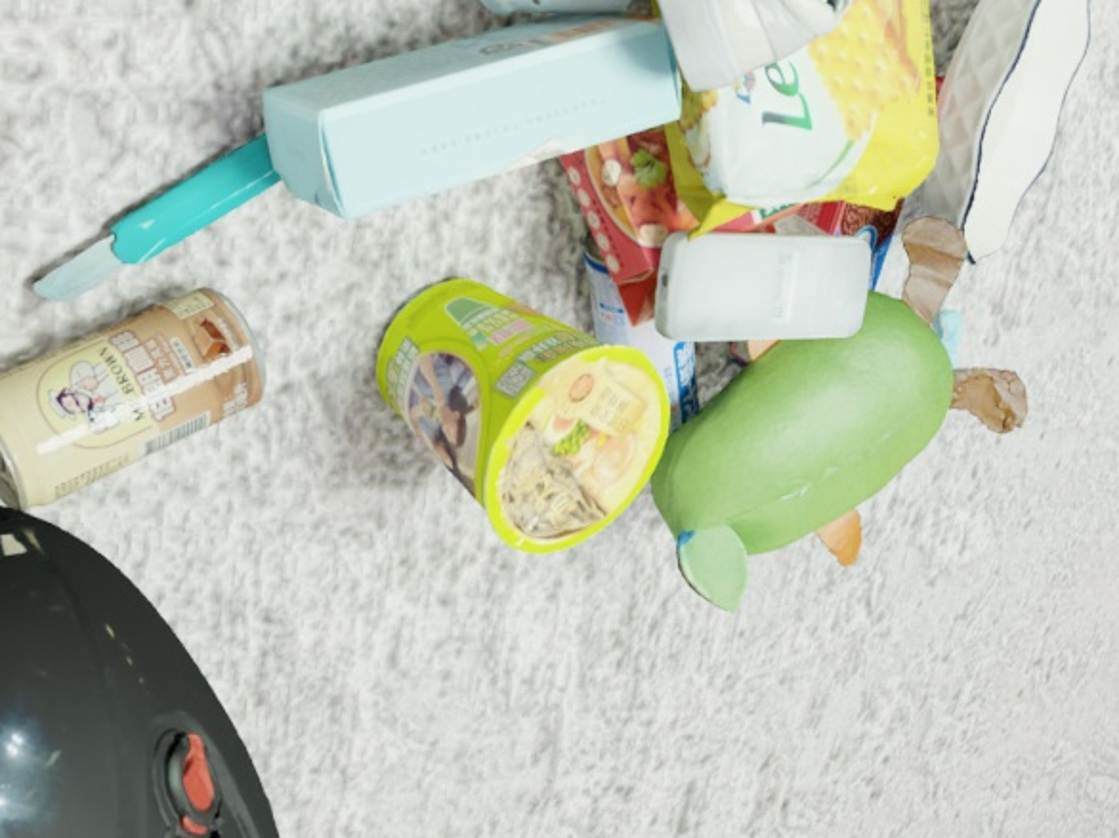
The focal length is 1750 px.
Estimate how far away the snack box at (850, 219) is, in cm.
105.7
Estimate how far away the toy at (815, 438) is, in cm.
100.6
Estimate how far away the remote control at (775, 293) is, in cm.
90.8
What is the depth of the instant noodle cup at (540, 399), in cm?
87.5
